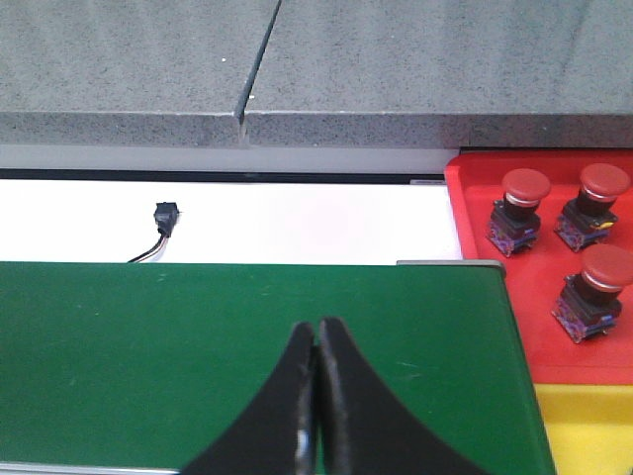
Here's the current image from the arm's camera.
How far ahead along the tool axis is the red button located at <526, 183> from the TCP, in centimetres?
29.4
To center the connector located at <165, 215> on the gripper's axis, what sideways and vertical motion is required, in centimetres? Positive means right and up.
(-15.4, -9.0)
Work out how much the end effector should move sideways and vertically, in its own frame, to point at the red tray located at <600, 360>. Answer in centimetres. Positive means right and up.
(21.3, -15.5)
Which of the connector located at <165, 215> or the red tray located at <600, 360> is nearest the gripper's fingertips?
red tray
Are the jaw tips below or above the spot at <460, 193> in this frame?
below
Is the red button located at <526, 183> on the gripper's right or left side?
right
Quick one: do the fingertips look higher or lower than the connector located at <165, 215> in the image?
lower
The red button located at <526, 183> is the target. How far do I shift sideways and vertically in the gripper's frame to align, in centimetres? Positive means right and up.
(17.0, -3.8)
